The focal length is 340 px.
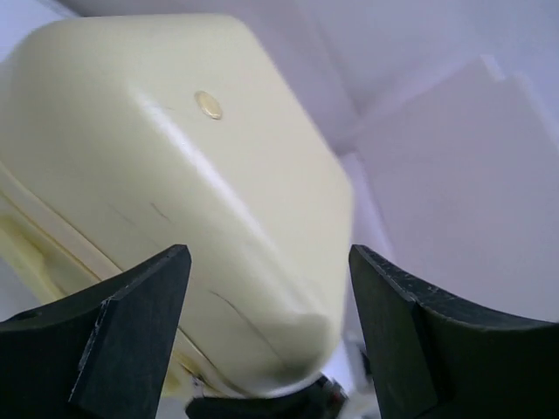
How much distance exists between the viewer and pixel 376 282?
10.9 cm

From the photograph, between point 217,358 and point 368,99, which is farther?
point 368,99

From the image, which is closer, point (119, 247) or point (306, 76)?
point (119, 247)

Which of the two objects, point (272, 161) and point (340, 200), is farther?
point (340, 200)

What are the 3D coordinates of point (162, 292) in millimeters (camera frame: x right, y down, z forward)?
(-41, 27, 117)

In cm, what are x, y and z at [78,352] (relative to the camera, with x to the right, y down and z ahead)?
(-4.2, 2.9, 7.0)

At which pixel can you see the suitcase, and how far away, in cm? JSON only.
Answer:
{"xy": [175, 201], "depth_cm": 23.0}

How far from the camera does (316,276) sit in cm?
31.0

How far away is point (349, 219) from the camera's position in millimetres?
469

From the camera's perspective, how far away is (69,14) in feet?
1.737

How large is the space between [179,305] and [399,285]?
8.7 cm

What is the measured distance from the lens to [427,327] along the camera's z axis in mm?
71

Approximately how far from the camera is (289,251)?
293 mm

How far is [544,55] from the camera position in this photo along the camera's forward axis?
36.94 inches

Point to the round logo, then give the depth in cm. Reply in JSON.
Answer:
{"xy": [208, 105], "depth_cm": 28.9}

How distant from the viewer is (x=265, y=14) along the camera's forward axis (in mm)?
656

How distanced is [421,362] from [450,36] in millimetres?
937

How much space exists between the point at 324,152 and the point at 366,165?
1.647ft
